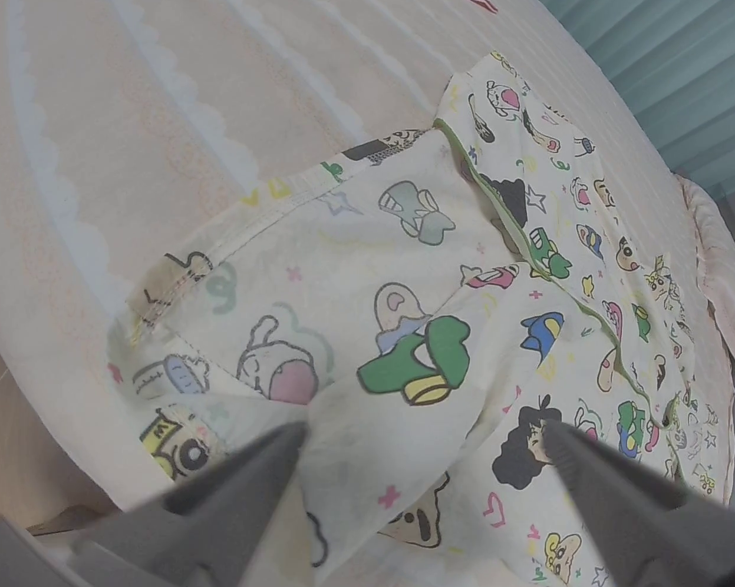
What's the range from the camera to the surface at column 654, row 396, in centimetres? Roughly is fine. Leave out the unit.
22
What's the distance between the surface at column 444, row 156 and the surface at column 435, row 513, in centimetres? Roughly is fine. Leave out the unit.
20
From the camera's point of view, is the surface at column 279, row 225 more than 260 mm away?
No
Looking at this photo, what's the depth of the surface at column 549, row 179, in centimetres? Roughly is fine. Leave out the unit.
23
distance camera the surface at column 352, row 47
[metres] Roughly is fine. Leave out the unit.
0.19
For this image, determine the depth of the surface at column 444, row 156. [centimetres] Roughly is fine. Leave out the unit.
18
